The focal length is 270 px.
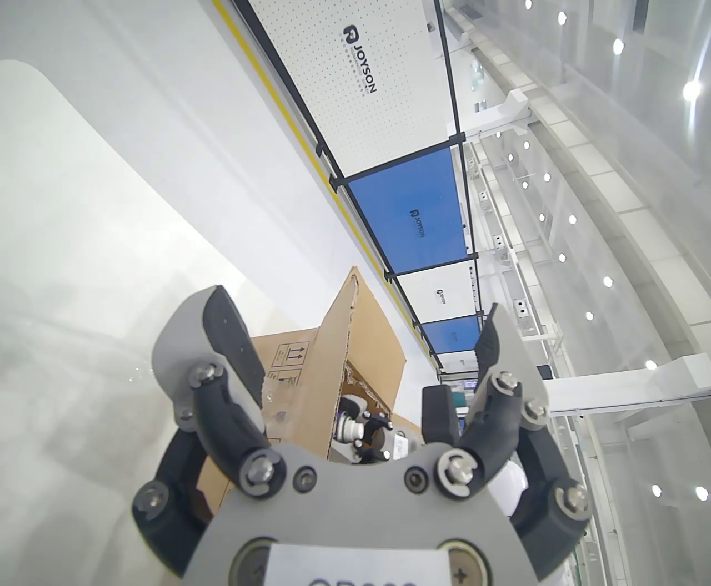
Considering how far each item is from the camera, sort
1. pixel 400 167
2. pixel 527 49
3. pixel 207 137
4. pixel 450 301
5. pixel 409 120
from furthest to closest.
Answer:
pixel 527 49
pixel 450 301
pixel 400 167
pixel 409 120
pixel 207 137

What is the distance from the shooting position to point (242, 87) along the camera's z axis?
1.455 m

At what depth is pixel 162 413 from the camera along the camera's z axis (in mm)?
297

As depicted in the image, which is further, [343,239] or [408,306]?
[408,306]

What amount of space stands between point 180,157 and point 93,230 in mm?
1006

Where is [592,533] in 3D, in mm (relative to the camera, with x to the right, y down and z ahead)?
(6223, 6533, 6314)

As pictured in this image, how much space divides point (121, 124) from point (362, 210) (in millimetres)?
2027

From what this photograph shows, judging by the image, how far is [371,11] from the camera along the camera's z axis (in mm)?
1450

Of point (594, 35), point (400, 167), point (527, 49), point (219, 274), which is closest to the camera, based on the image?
point (219, 274)

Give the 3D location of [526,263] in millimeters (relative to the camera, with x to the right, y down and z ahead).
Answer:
(5324, -969, 8563)

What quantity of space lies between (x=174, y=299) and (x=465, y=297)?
3907 millimetres

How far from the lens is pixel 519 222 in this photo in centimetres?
892.5

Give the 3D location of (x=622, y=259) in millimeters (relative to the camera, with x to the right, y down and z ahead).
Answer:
(6908, -894, 6672)

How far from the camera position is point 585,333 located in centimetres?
742.0

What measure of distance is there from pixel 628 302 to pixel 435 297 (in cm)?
619.5

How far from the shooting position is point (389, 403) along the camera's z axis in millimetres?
536

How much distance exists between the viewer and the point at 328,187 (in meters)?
2.328

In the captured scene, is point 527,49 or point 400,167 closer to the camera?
point 400,167

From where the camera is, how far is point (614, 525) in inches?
237.92

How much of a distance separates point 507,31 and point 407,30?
1117.6cm

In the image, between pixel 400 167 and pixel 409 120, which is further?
pixel 400 167

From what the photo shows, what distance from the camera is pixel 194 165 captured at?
3.550 ft

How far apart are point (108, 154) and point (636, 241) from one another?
925.1cm
